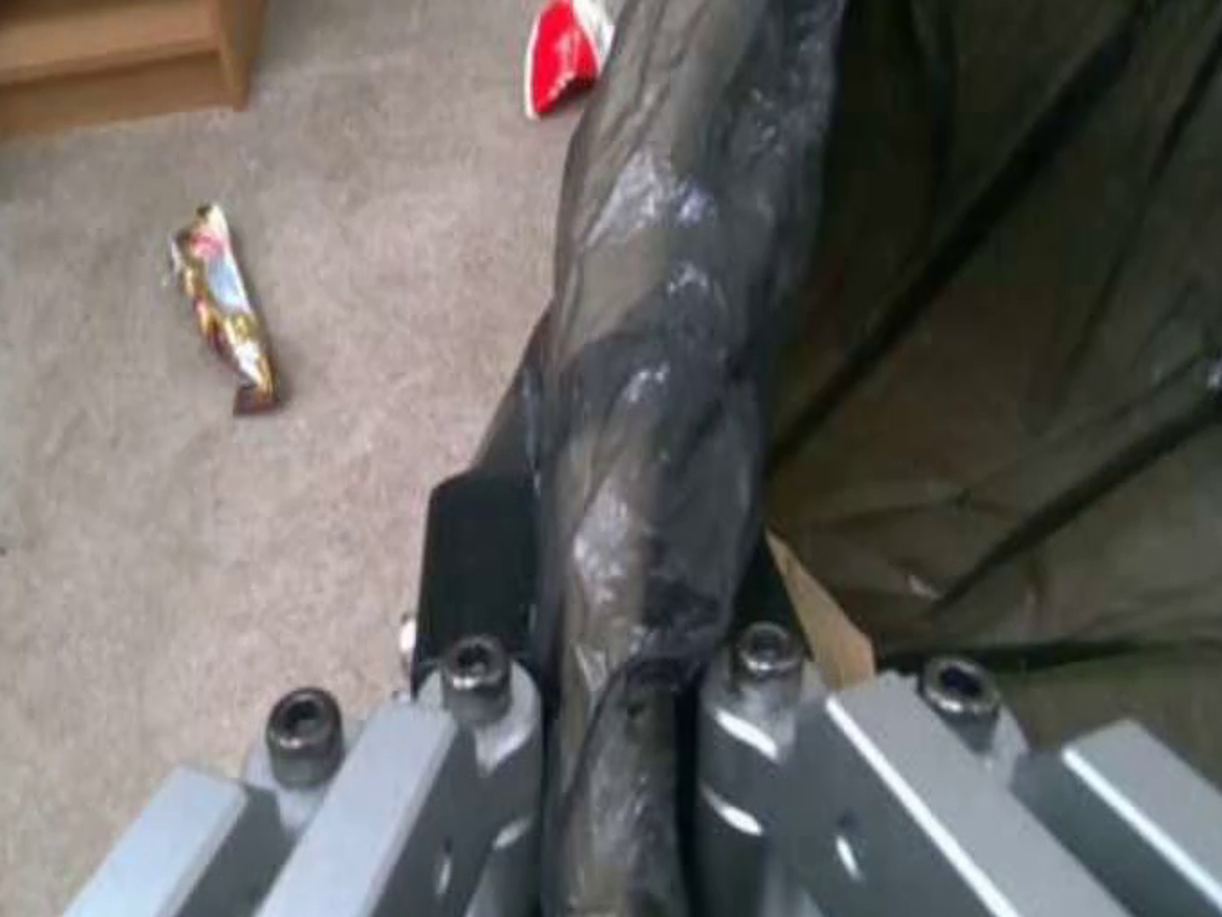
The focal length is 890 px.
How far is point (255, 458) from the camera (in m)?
0.70
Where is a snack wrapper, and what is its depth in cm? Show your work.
Pixel: (226, 304)
Endpoints: (192, 219), (259, 414)
Size in pixels = sqrt((259 - 192)^2 + (414 - 219)^2) = 206 px
Real size ≈ 18.0 cm
Distance = focal length * real size / size in pixels = 890 * 18.0 / 206 = 77.8 cm
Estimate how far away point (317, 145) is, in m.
0.93
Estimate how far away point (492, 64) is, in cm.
97.5
